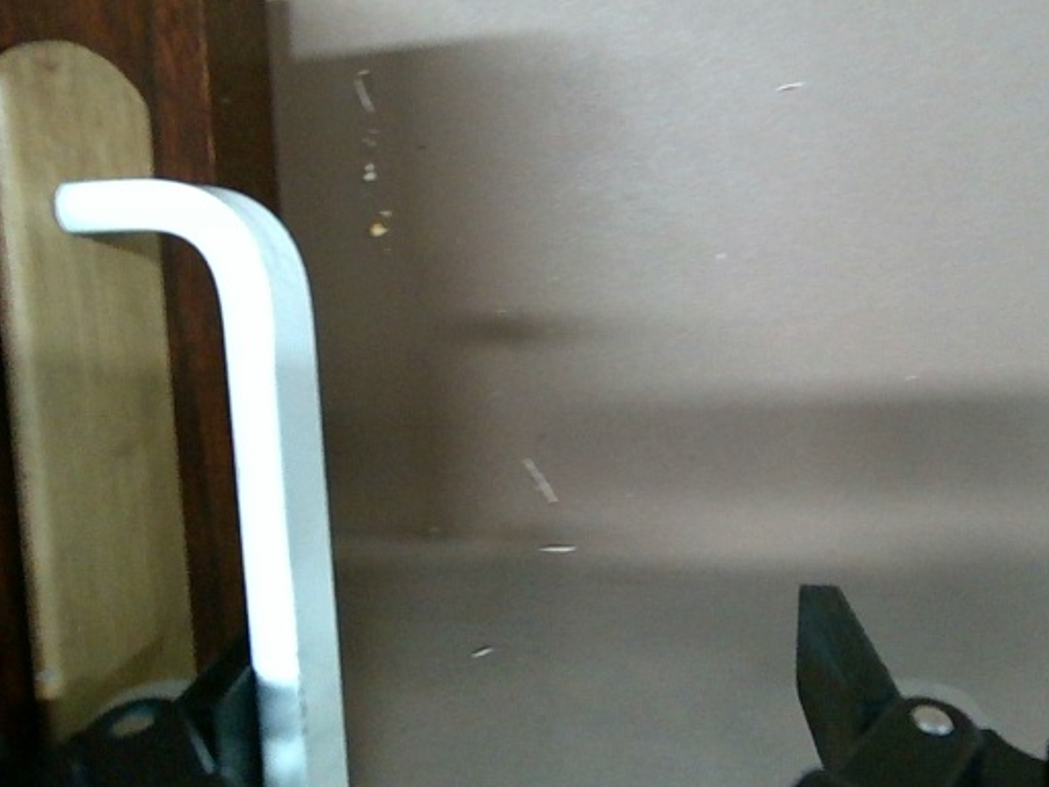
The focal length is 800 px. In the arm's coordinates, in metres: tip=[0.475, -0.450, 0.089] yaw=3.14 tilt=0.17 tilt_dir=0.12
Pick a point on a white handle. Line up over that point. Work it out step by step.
White handle: at (282, 418)
Where the gripper would land: (634, 461)
Error right in the image ≈ -0.027 m
Error up in the image ≈ 0.053 m
Image right, in the arm's axes = (cos(yaw), sin(yaw)) = (cos(3.14), sin(3.14)) = (-1.000, 0.002)
Image up, in the arm's axes = (-sin(yaw), cos(yaw)) = (-0.002, -1.000)
Move = error right × image right + error up × image up = -0.027 × (-1.000, 0.002) + 0.053 × (-0.002, -1.000) = (0.027, -0.053) m
Target = tip + move = (0.475, -0.450) + (0.027, -0.053) = (0.502, -0.503) m
Distance to move = √(0.027² + (-0.053)²) = 0.059 m
Lined up before moving (within 0.02 m)? 0.059 ≥ 0.02, so no
